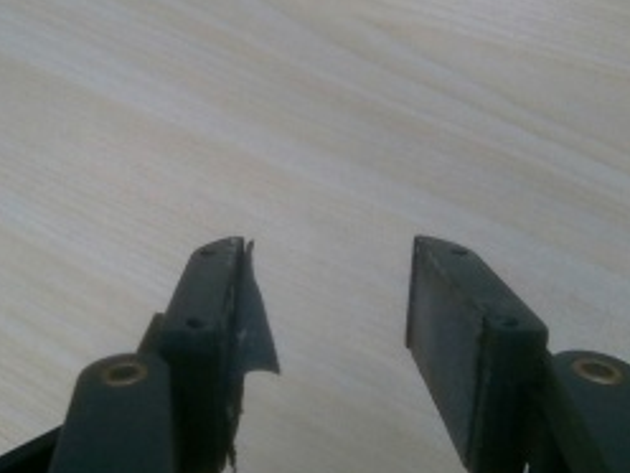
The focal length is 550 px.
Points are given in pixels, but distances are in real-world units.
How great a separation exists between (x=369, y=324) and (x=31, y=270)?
0.109m

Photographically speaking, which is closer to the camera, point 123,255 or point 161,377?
point 161,377

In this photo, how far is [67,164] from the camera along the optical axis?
0.185 metres

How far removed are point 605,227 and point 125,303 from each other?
14.7 cm

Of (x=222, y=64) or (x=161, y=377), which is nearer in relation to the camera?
(x=161, y=377)

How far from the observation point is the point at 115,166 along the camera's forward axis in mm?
183

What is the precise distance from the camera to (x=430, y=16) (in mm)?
196

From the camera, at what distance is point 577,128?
18.0cm

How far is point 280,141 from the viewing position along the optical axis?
0.602 feet

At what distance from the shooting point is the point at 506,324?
0.080 m

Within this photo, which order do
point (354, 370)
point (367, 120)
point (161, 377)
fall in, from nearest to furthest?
point (161, 377), point (354, 370), point (367, 120)

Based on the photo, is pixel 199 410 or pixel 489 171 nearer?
pixel 199 410

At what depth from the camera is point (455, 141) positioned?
181 mm

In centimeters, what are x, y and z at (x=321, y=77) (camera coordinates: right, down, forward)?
(0.2, -5.4, 19.0)

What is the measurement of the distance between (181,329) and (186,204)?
4.21 inches

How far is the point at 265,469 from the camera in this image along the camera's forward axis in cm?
15.3

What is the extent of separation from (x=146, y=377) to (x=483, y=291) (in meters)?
0.052

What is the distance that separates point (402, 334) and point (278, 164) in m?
0.067

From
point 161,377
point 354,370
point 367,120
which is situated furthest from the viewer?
point 367,120

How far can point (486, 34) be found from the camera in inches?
7.58

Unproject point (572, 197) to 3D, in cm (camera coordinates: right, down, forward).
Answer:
(7.8, -1.2, 17.3)

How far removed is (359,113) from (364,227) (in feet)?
0.132

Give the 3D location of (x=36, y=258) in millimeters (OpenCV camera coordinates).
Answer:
(-91, 7, 175)
